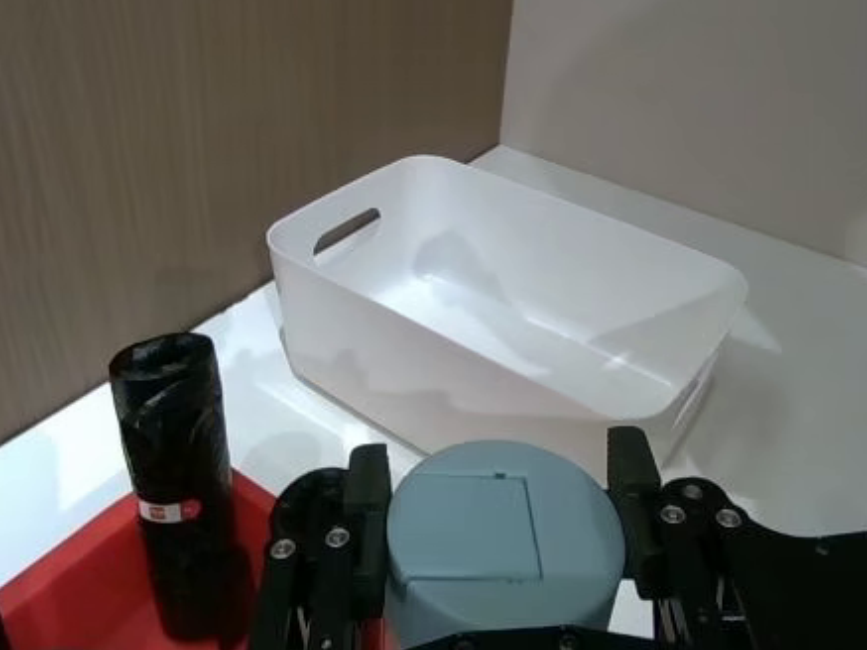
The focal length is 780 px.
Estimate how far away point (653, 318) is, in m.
0.596
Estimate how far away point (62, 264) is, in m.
0.508
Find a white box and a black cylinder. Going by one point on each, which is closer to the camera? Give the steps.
White box: pixel (489, 310), depth ≈ 67.2 cm
Black cylinder: pixel (167, 385), depth ≈ 34.3 cm
Comparison: 34.3 < 67.2
Closer to the camera: black cylinder
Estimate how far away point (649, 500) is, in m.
0.163
